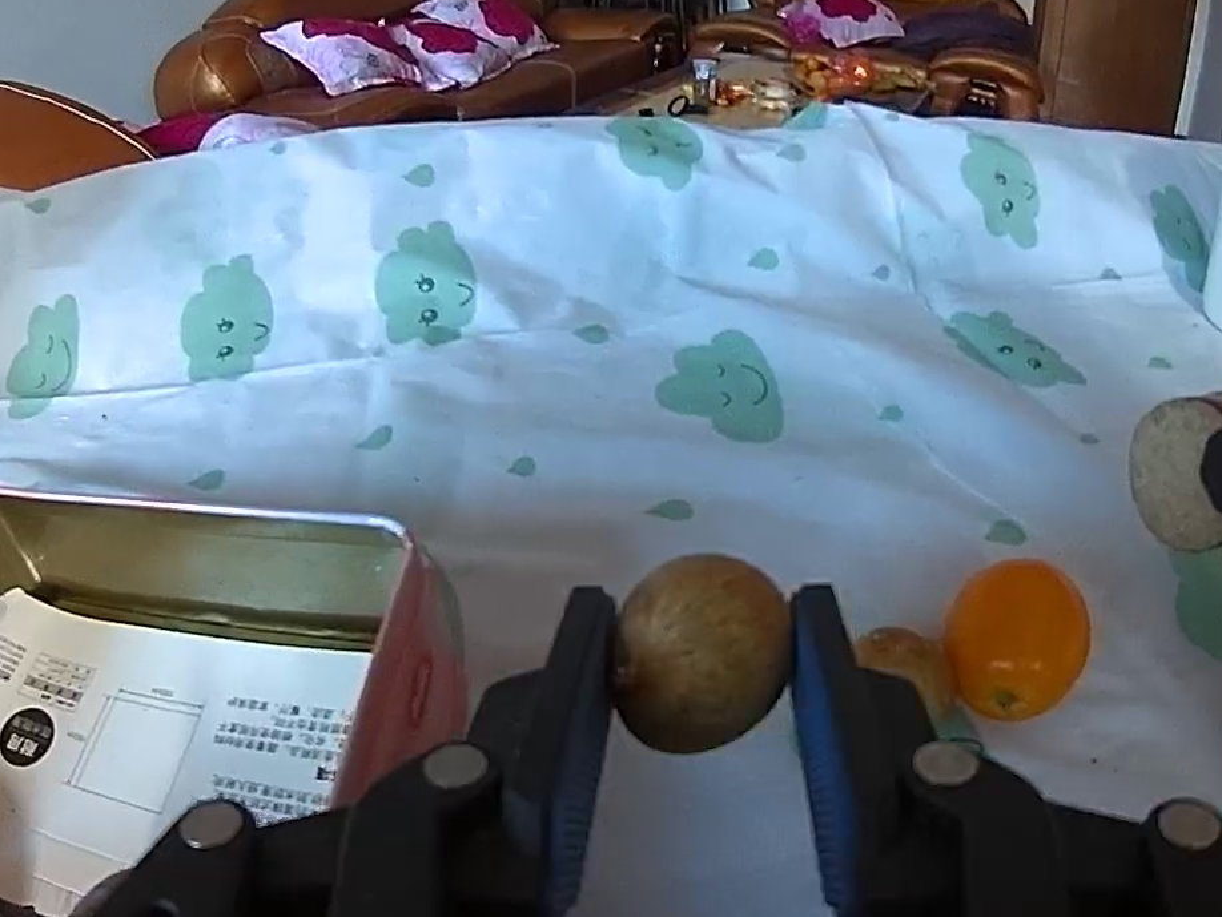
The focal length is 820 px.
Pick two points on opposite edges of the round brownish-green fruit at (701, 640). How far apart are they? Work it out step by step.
True span ≈ 2.8 cm
Edges: (701, 554), (701, 751)
Span in pixels = 751 - 554 = 197 px
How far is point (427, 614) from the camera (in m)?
0.155
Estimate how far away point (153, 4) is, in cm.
192.7
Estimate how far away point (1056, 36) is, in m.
3.691
